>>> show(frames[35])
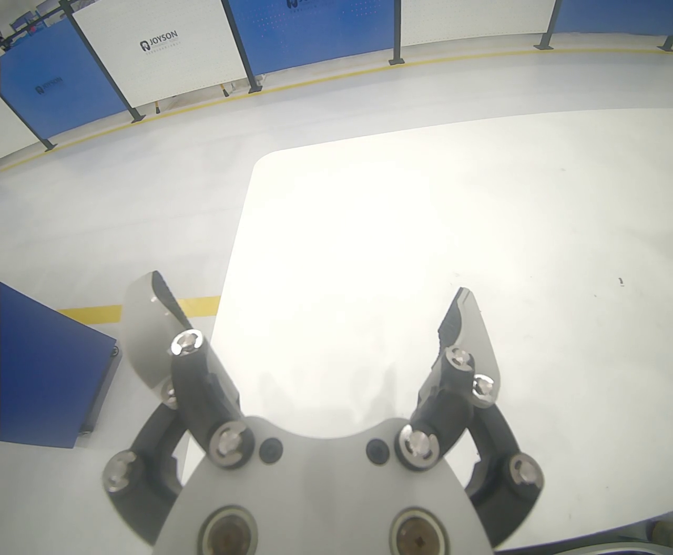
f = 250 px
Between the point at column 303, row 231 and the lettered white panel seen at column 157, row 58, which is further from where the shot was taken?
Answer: Out of the lettered white panel seen at column 157, row 58 and the point at column 303, row 231, the one further from the camera is the lettered white panel seen at column 157, row 58.
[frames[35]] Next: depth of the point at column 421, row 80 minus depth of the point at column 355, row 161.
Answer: The point at column 421, row 80 sits deeper in the scene than the point at column 355, row 161, by 1700 mm.
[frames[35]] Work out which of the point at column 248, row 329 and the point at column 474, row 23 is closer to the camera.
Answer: Between the point at column 474, row 23 and the point at column 248, row 329, the nearer to the camera turns out to be the point at column 248, row 329.
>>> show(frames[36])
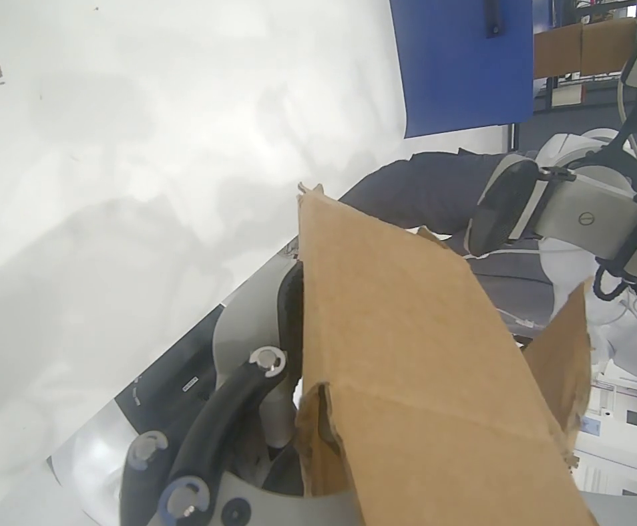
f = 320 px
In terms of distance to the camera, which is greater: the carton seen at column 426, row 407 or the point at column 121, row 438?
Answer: From the camera's viewpoint, the farther of the carton seen at column 426, row 407 and the point at column 121, row 438 is the point at column 121, row 438.
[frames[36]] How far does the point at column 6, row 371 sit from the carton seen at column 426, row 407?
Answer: The distance from the carton seen at column 426, row 407 to the point at column 6, row 371 is 246 mm.
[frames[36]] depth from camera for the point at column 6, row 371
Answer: The camera sees the point at column 6, row 371 at a depth of 177 mm.
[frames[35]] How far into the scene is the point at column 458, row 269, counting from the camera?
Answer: As far as I can tell, the point at column 458, row 269 is 309 mm from the camera.
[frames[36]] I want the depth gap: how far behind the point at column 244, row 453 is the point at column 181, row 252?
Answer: The point at column 181, row 252 is more remote from the camera than the point at column 244, row 453 by 195 mm.
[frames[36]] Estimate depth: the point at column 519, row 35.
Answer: The camera sees the point at column 519, row 35 at a depth of 491 mm.
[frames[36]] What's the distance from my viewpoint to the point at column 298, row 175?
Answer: From where the picture was taken, the point at column 298, row 175 is about 374 mm away.
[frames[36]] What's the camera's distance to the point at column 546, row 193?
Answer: From where the picture was taken, the point at column 546, row 193 is about 213 mm away.
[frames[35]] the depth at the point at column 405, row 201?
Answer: The scene depth at the point at column 405, row 201 is 395 mm.
